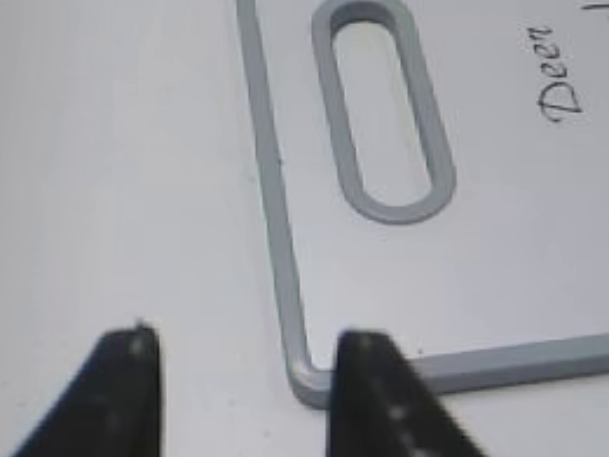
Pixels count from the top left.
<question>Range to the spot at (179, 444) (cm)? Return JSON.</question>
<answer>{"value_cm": 35.5}</answer>
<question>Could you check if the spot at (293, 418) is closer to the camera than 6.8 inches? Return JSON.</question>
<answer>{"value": false}</answer>
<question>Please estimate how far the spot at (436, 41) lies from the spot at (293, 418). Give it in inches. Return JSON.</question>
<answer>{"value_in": 6.2}</answer>
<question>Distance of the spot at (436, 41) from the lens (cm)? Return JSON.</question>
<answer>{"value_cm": 43.4}</answer>
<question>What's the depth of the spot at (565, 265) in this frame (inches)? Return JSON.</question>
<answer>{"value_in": 14.9}</answer>
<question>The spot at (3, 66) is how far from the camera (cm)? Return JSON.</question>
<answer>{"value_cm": 43.9}</answer>
